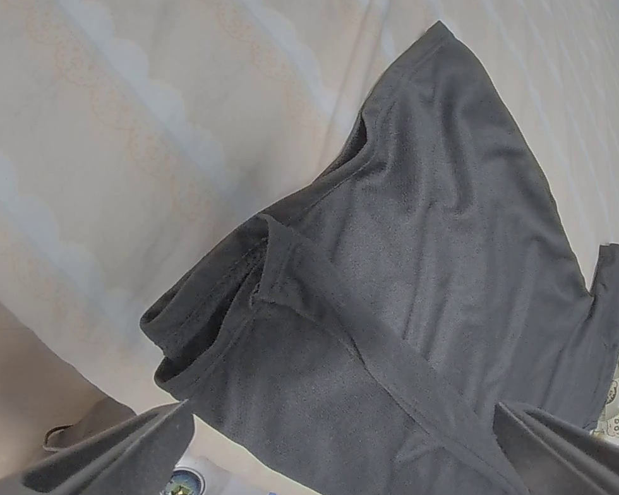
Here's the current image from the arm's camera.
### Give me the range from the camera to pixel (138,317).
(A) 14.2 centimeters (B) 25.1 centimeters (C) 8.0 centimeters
(A)

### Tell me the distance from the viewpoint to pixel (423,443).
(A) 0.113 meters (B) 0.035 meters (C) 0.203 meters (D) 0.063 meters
(C)

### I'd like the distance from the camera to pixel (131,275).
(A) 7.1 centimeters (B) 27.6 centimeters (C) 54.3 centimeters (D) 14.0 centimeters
(D)

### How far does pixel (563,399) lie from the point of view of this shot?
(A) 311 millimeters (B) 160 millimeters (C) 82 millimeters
(A)

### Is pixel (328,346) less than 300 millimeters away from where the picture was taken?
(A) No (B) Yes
(B)

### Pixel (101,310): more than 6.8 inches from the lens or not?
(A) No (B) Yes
(A)

